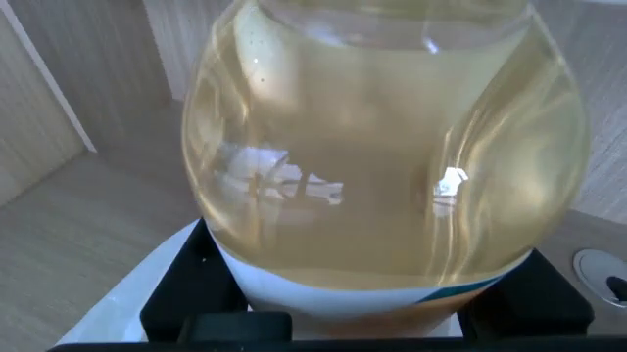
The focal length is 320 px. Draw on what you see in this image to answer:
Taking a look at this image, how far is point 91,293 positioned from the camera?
23.4 centimetres

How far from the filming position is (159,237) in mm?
272

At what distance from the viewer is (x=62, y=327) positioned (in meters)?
0.22

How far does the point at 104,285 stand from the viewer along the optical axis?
0.785 ft
